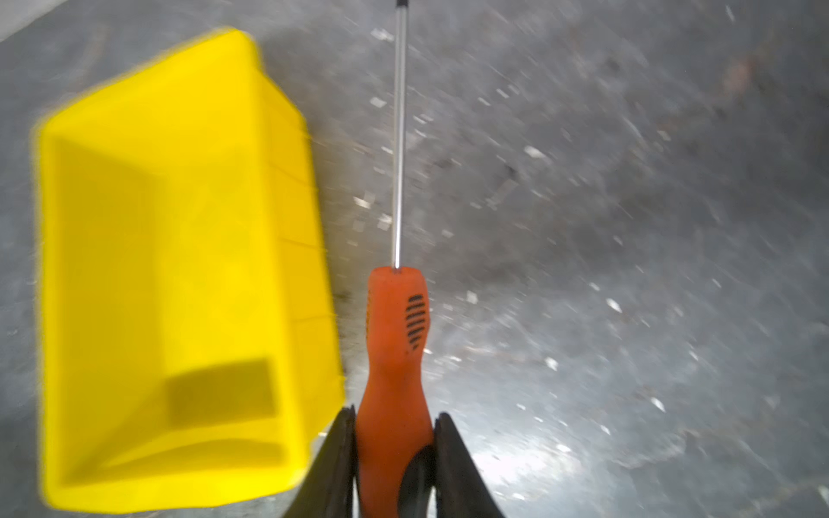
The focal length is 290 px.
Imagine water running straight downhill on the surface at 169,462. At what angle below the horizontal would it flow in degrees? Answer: 88
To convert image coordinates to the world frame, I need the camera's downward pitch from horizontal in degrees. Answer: 78
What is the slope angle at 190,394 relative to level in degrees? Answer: 1
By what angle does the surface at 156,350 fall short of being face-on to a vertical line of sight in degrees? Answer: 88
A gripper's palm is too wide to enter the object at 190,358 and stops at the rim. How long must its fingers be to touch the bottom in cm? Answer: 7.1
